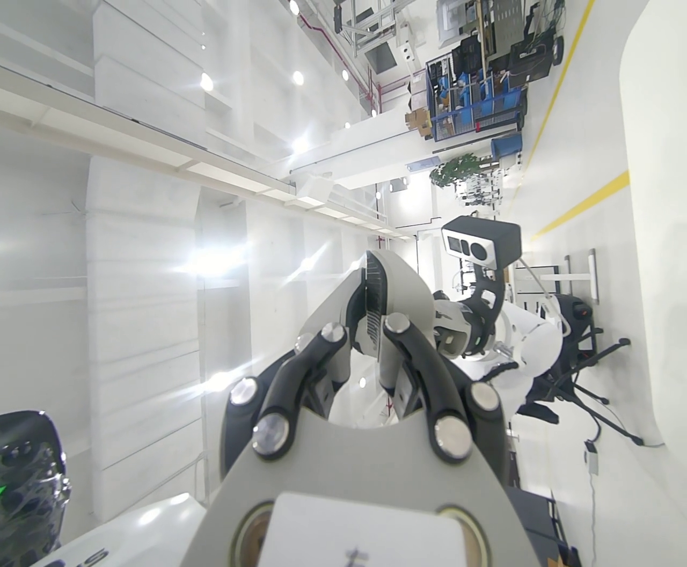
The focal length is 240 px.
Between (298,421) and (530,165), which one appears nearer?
(298,421)

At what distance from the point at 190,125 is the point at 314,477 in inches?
216.16

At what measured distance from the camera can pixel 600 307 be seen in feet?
6.720

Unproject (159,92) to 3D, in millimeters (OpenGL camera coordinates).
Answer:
(-3167, 2680, -3699)

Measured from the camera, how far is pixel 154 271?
3.929m

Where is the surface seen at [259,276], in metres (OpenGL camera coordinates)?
(-2.251, -0.236, -5.123)

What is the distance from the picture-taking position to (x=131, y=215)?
375.6 cm

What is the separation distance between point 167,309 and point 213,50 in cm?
479.5

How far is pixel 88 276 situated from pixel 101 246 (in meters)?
0.453

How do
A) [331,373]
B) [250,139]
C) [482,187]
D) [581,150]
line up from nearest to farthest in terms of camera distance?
[331,373] → [581,150] → [250,139] → [482,187]

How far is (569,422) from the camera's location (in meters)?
2.856

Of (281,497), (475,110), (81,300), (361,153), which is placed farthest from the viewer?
(361,153)

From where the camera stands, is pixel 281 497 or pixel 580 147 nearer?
pixel 281 497

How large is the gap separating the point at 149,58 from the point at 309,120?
3316mm

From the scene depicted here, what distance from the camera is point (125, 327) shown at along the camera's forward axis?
3632mm

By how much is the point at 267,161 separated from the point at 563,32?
17.169 ft

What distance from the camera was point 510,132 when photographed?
4.390 meters

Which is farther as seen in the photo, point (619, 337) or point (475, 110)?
point (475, 110)

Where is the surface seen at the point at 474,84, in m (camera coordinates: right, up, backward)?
(1.781, 2.920, -3.850)

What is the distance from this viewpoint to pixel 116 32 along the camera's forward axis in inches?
129.52

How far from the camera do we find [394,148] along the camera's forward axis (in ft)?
17.386

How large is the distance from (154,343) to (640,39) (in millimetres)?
5415

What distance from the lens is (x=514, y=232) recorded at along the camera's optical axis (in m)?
0.206
